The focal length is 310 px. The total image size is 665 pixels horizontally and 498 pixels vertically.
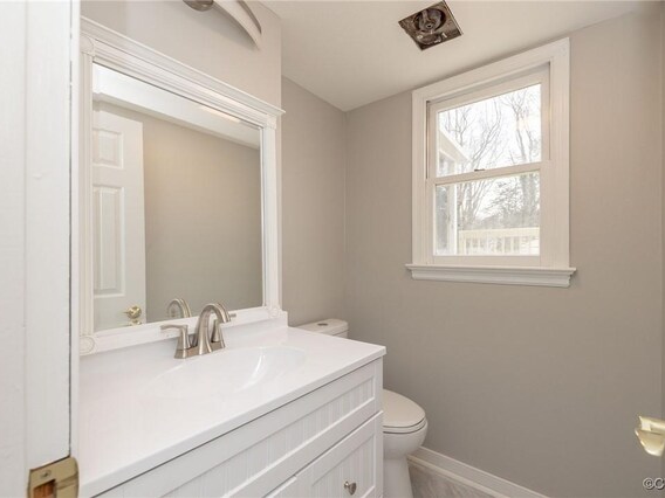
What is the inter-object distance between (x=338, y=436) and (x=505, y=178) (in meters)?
1.48

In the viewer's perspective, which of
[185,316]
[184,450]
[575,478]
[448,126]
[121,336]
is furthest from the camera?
[448,126]

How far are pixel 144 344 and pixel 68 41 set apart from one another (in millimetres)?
861

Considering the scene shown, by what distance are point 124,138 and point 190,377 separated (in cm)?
76

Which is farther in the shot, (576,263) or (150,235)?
(576,263)

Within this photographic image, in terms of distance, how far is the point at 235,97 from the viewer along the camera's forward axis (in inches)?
48.8

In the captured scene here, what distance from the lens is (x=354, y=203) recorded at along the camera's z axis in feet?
7.13

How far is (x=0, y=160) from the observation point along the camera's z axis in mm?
315

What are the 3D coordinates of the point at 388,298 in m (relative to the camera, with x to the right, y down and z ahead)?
(0.36, 0.32, 2.00)

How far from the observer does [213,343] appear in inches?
43.0

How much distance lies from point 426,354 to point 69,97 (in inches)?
73.9

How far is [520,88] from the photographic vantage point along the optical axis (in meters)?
1.58

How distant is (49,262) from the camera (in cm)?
35

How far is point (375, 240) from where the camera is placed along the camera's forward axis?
2074 mm

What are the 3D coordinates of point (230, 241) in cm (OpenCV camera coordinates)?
(-41, -3, 128)

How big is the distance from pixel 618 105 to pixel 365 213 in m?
1.34

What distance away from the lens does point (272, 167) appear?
137 centimetres

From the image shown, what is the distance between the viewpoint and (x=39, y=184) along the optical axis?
343 mm

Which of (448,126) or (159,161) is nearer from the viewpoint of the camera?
(159,161)

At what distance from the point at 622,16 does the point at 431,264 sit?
1.37 m

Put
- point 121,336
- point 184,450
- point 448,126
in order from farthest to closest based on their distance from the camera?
point 448,126, point 121,336, point 184,450

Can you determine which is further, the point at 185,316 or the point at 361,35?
the point at 361,35

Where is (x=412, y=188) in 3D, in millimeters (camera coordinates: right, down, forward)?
(494, -368, 1895)
